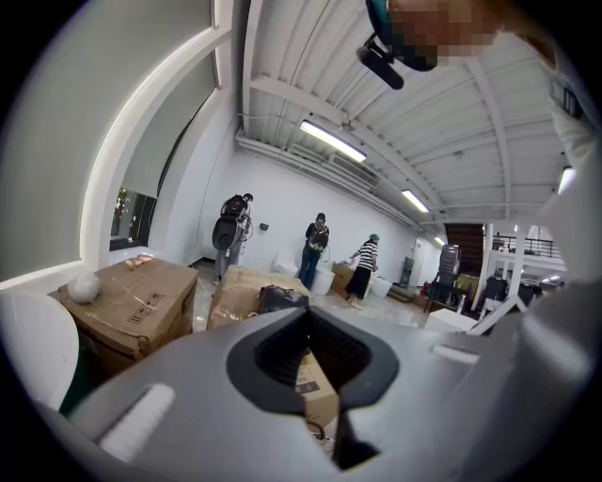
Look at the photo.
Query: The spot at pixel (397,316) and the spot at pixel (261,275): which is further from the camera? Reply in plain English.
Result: Looks like the spot at pixel (397,316).
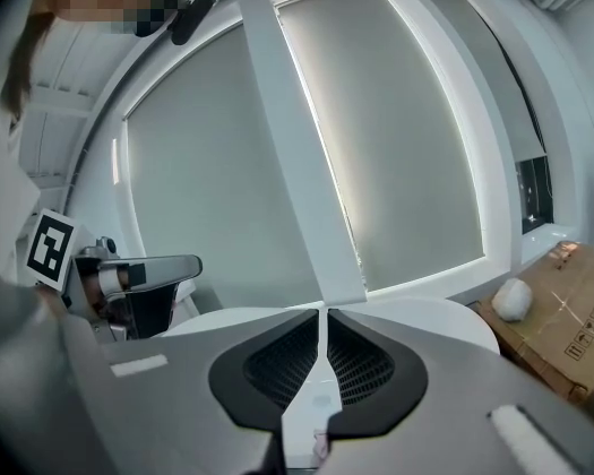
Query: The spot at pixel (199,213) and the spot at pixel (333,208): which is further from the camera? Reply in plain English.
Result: Looks like the spot at pixel (199,213).
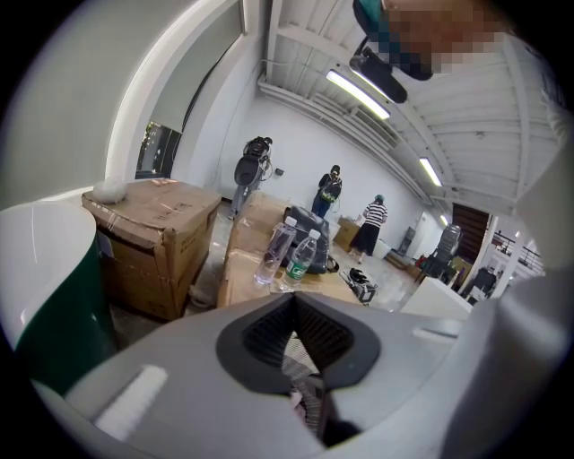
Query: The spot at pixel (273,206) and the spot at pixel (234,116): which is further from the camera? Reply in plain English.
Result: Looks like the spot at pixel (234,116).
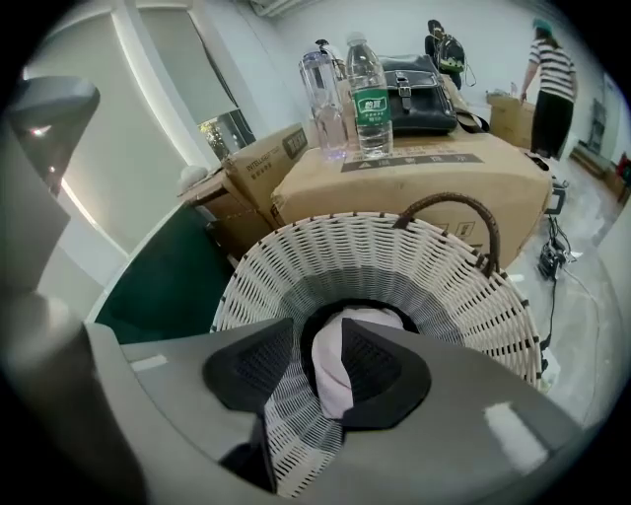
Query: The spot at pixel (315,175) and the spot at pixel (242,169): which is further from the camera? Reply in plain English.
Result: Looks like the spot at pixel (242,169).
